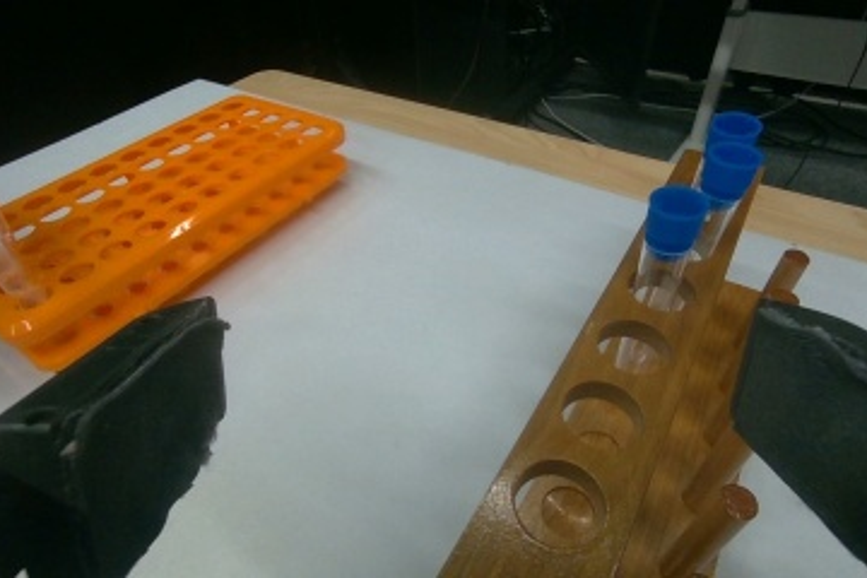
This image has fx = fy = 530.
How far apart are the wooden stand at pixel (612, 502) and the orange rack at pixel (124, 229) in real space, point to point? Roughly is fine.
=> 29 centimetres
Please, the length of the blue cap at pixel (677, 210)? Roughly is fine.
=> 2 centimetres
Which is nearer to the camera, would you say: the orange rack or the blue cap at pixel (677, 210)?
=> the blue cap
